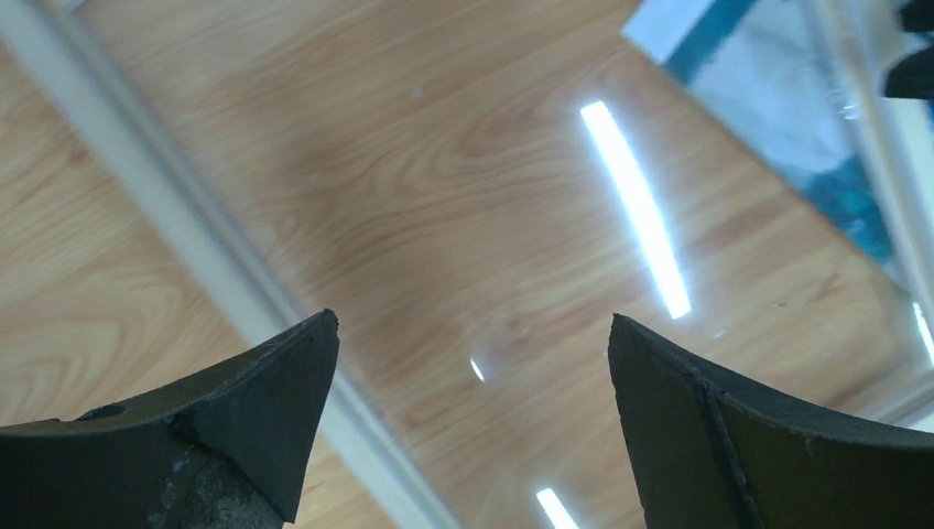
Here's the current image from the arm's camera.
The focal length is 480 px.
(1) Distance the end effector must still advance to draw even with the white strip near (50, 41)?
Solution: 4.6in
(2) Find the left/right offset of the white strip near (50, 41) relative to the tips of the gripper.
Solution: 6.9in to the left
